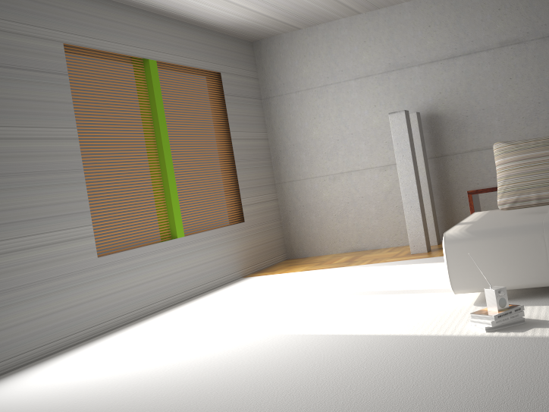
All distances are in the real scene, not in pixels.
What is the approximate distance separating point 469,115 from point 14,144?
542 cm

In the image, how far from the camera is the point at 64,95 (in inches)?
235

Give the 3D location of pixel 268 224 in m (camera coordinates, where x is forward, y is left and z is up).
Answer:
(9.21, 0.07, -0.26)

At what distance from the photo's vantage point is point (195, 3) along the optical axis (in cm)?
726

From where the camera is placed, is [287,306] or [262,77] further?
[262,77]

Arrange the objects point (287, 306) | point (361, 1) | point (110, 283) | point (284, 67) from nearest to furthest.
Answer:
point (287, 306) < point (110, 283) < point (361, 1) < point (284, 67)

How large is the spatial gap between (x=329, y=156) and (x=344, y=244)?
1228 millimetres

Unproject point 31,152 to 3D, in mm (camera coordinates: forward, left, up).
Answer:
(5545, 1962, 433)

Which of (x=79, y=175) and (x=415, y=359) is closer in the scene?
(x=415, y=359)

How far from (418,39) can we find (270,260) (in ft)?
11.6

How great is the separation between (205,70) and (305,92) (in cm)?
144

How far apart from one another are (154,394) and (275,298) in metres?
2.65

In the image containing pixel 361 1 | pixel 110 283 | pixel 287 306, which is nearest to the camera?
pixel 287 306

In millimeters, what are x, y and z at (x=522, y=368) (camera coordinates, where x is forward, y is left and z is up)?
(3110, -1166, -762)

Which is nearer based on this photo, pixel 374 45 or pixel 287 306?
pixel 287 306

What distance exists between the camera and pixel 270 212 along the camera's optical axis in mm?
9296

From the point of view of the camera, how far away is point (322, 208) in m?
9.30

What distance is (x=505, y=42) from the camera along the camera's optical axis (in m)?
8.06

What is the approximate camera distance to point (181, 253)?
7260 mm

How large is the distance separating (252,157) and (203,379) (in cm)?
539

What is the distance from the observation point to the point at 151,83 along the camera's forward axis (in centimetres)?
720

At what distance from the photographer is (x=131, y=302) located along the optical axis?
6.42 meters

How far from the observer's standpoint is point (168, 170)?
7247 millimetres
